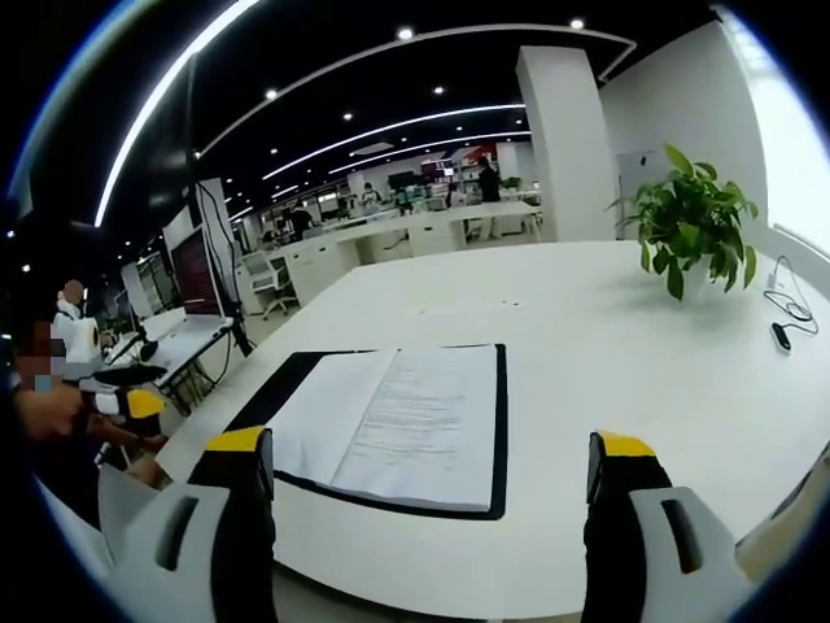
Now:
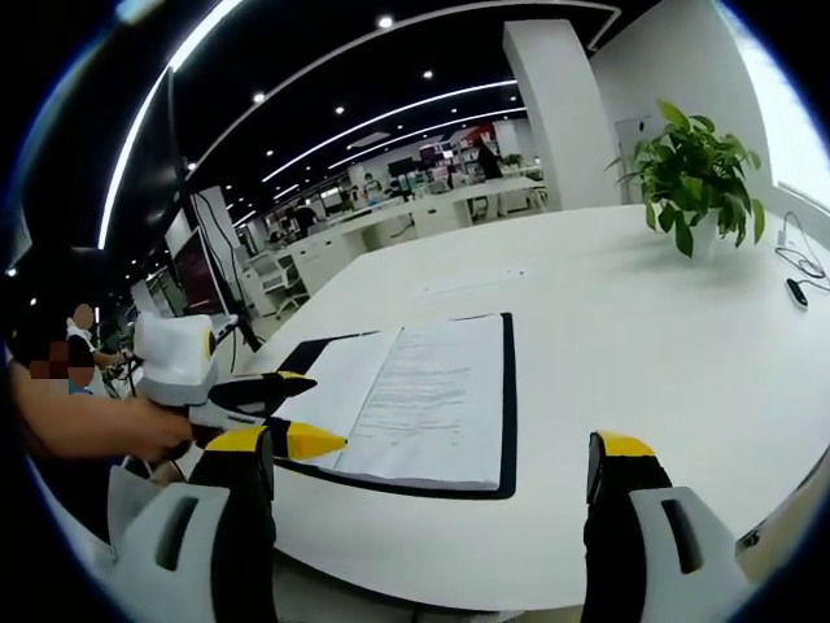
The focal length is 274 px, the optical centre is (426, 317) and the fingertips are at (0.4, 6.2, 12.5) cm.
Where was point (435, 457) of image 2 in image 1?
[429, 479]
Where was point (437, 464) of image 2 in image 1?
[432, 486]
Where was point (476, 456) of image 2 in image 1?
[468, 480]
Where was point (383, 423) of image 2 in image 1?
[379, 444]
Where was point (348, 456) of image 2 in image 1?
[344, 473]
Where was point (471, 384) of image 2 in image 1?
[465, 412]
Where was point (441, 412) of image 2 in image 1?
[436, 437]
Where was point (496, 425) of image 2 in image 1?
[487, 452]
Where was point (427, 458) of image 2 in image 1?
[422, 480]
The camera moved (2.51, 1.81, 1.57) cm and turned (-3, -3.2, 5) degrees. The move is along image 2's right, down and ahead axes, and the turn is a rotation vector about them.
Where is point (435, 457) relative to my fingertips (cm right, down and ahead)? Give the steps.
In image 1: (429, 479)
Lens distortion: too large to triangulate
Depth by eye ≈ 25.4 cm
Right of the camera ≈ 0.9 cm
Down from the camera ≈ 14.3 cm
Offset = (right, down, depth) - fingertips = (0.9, 14.3, 25.4) - (0.4, 6.2, 12.5) = (0.5, 8.1, 12.9) cm
If I closed now, would that point be between the fingertips? no
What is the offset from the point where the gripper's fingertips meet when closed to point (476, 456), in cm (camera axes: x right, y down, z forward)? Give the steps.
In image 1: (468, 480)
Lens distortion: too large to triangulate
Depth by eye ≈ 24.1 cm
Right of the camera ≈ 5.0 cm
Down from the camera ≈ 13.6 cm
Offset = (right, down, depth) - fingertips = (5.0, 13.6, 24.1) - (0.4, 6.2, 12.5) = (4.6, 7.4, 11.6) cm
If I closed now, would that point be between the fingertips? no
